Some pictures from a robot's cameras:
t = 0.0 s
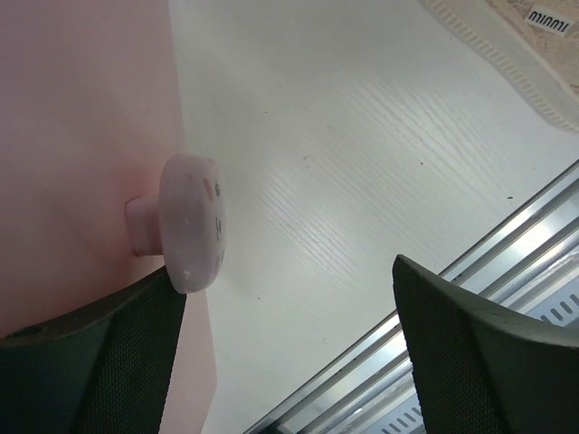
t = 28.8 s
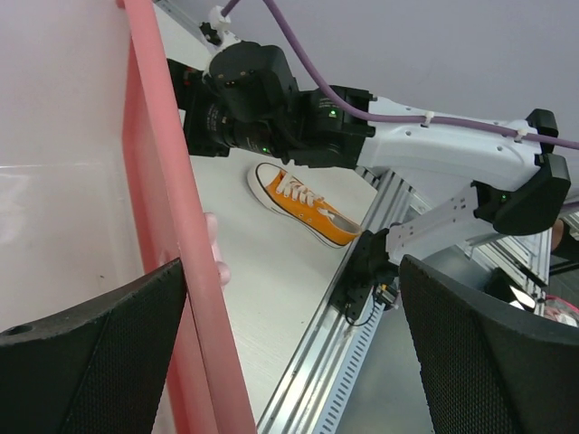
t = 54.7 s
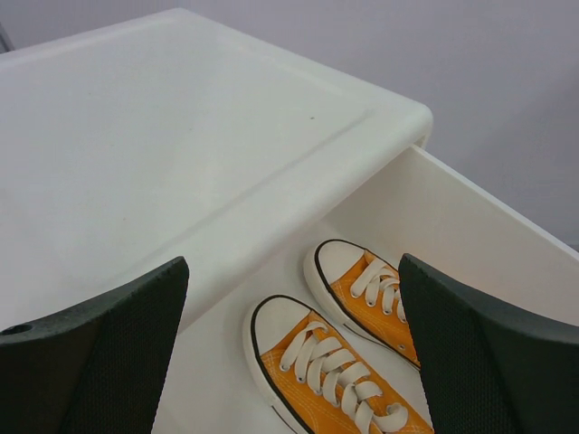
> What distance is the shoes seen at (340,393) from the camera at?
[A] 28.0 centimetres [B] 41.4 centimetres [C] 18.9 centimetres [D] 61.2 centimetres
A
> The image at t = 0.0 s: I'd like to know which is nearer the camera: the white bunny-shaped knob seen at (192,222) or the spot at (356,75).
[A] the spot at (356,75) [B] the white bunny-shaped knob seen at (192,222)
B
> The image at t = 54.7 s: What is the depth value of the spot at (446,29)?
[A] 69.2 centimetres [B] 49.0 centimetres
B
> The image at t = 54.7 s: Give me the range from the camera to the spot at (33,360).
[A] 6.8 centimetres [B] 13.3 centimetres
A
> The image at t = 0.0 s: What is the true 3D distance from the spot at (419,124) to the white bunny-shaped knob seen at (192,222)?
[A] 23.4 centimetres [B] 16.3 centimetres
A
